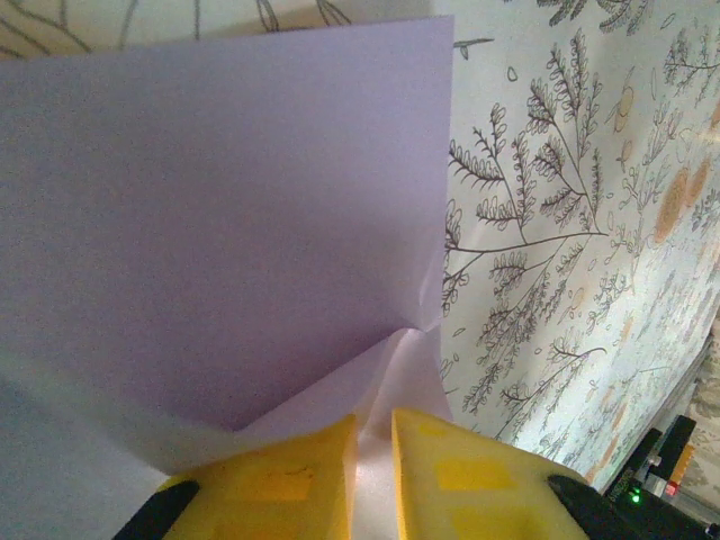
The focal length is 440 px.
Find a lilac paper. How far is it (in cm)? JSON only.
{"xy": [221, 218], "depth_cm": 5.8}
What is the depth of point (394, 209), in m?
0.080
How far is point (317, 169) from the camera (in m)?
0.066
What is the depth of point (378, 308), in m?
0.087
